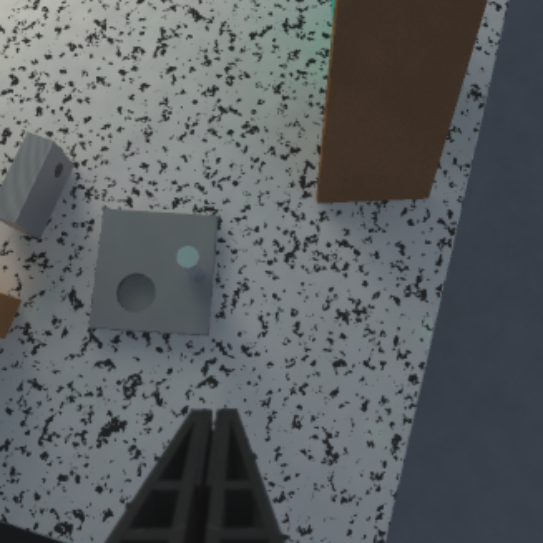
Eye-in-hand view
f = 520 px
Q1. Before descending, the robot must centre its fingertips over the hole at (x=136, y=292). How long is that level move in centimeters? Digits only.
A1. 11.2

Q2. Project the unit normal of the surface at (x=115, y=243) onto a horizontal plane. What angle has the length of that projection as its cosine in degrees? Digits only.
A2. 90

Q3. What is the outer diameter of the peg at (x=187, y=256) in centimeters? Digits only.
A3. 1.6

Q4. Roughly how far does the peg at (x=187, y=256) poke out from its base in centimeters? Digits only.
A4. 6.4

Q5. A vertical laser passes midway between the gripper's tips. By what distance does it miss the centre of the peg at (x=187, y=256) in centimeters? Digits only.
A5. 9.8

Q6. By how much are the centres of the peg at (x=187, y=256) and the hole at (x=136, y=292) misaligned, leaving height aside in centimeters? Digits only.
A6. 5.2

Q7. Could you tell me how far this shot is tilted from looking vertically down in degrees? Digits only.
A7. 10

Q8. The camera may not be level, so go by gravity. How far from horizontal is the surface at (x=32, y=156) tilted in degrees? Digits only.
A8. 0

